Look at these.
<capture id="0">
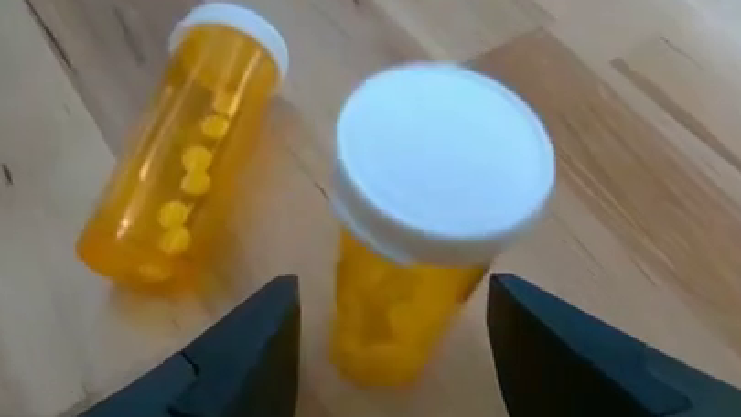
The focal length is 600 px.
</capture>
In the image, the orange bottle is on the left.
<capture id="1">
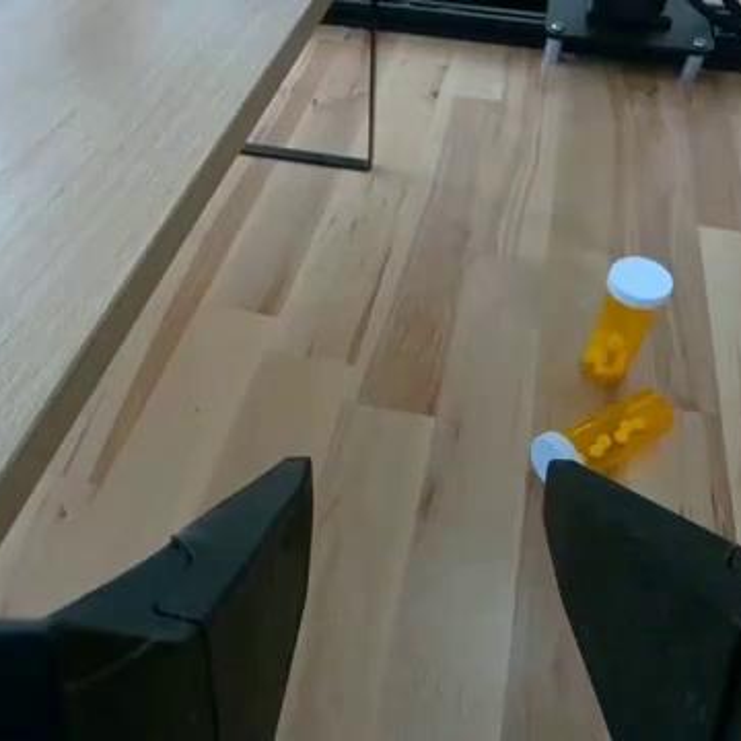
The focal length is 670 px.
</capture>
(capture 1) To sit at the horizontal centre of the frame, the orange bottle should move left.
